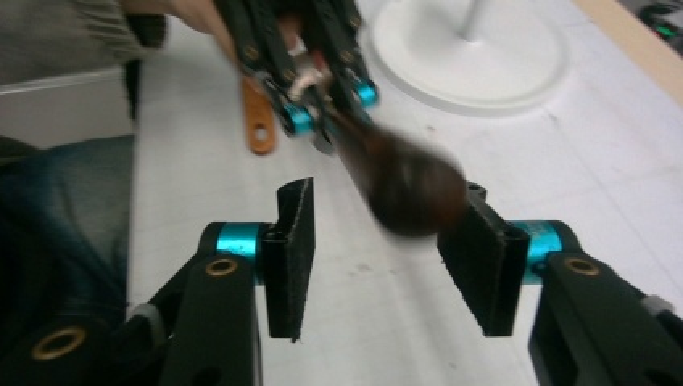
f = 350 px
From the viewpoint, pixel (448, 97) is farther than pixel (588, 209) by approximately five centimetres.
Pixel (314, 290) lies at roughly twenty-four centimetres from the camera.
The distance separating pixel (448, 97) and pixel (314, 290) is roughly twenty-one centimetres.
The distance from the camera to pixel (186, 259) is twenty-five centimetres.
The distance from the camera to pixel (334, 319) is twenty-three centimetres.
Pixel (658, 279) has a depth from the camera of twenty-five centimetres.
